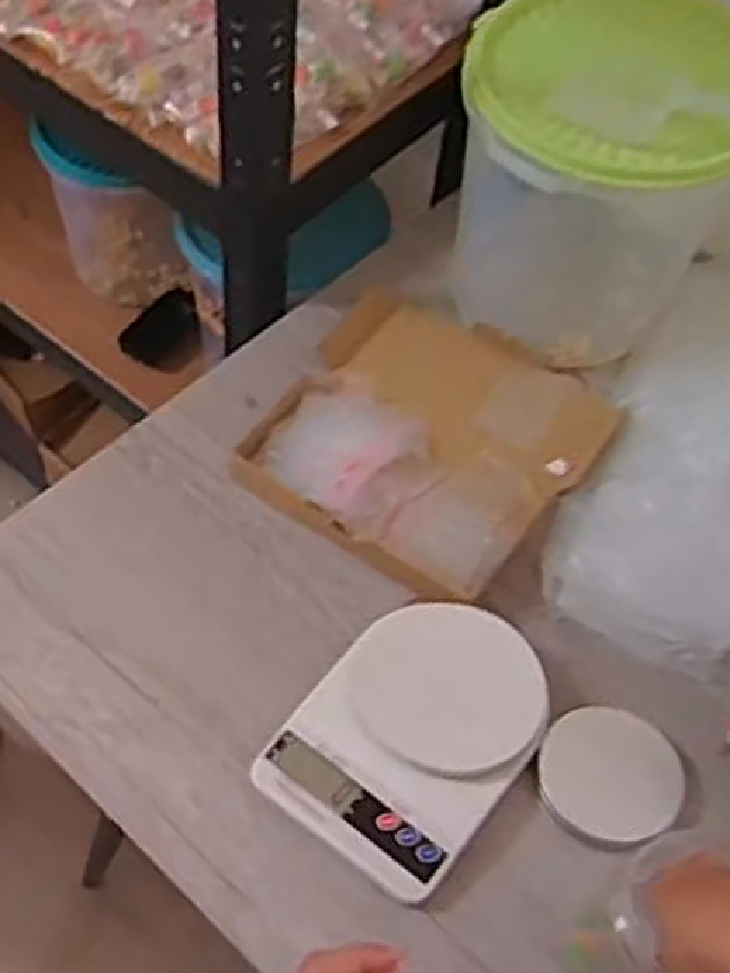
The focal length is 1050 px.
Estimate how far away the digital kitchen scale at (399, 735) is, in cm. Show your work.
Endpoints: (504, 620), (327, 846)
True size ≈ 17.8 cm
Size in pixels = √((504 − 327)² + (846 − 620)²) = 287 px
Distance from the camera = focal length × true size / size in pixels = 1050 × 17.8 / 287 = 65.1 cm
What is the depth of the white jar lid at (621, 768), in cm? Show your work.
Endpoints: (536, 777), (687, 777)
True size ≈ 9.2 cm
Size in pixels = 687 − 536 = 151 px
Distance from the camera = focal length × true size / size in pixels = 1050 × 9.2 / 151 = 64.0 cm
